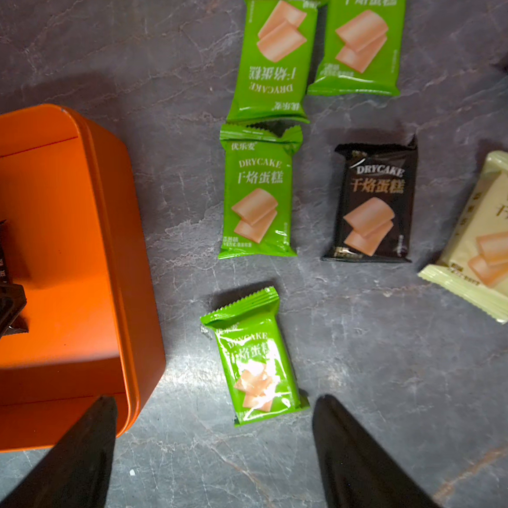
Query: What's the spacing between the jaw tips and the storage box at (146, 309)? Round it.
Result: 5 in
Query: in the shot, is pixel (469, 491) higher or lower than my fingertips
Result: lower
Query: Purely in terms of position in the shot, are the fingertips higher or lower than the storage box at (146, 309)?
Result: lower
